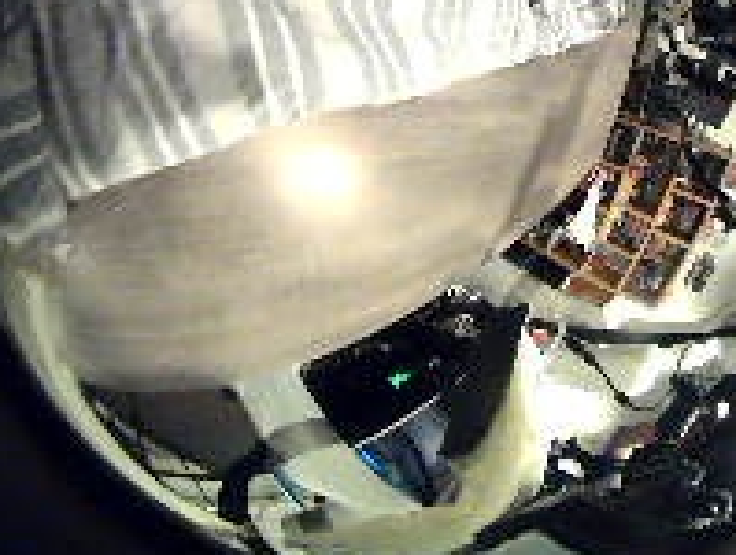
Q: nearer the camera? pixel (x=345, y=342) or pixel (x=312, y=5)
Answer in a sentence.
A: Checking pixel (x=345, y=342) against pixel (x=312, y=5), the one with less depth is pixel (x=312, y=5).
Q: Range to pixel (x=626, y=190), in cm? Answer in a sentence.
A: From the lens, pixel (x=626, y=190) is about 160 cm away.
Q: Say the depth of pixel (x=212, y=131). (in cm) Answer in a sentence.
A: From where the picture was taken, pixel (x=212, y=131) is about 11 cm away.
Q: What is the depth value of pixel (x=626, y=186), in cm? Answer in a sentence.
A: The distance between the lens and pixel (x=626, y=186) is 159 cm.
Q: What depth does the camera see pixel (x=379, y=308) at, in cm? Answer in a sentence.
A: From the lens, pixel (x=379, y=308) is about 35 cm away.
